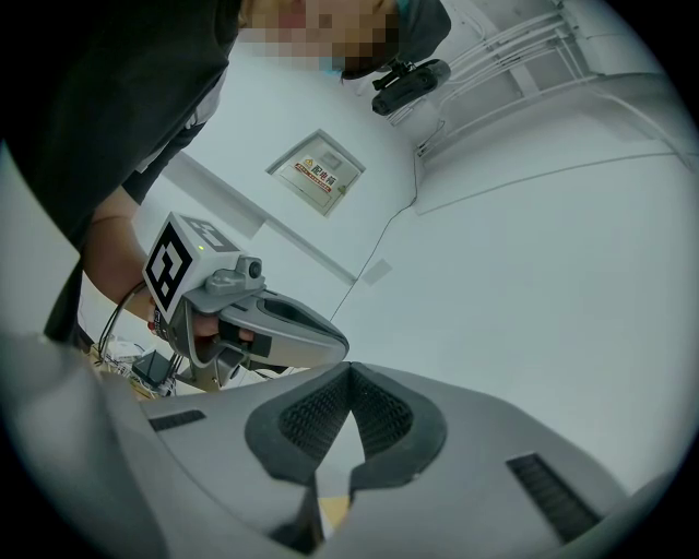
Q: distance between the point at <403, 331> and the point at <480, 311> in m? roughly 0.329 meters
Q: distance between the point at <382, 333> and the point at <407, 247> in m? roughly 0.591 meters
Q: distance between the point at <493, 367> and the point at <445, 357> in m? roughly 0.162 meters
